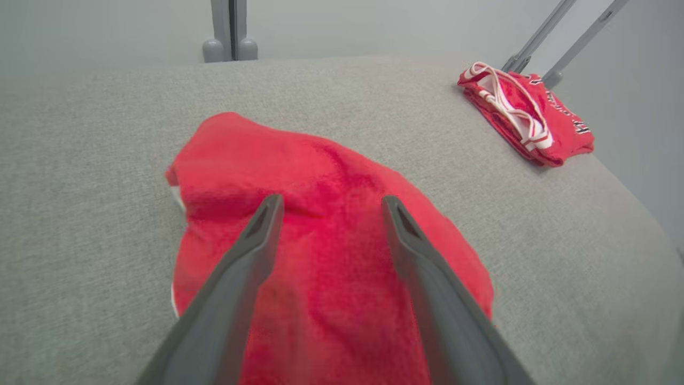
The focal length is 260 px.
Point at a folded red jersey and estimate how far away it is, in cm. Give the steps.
Location: (526, 114)
Edge pixels: (477, 62), (570, 157)
Apparent size = √((570 - 477)² + (157 - 62)²) = 133 px
True size ≈ 16.5 cm
Depth = focal length · true size / apparent size = 260 · 16.5 / 133 = 32.3 cm
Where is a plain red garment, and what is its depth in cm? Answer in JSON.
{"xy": [331, 160], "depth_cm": 13.1}
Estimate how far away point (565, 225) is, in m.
0.263
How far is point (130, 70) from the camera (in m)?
0.258
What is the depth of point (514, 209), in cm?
25.3
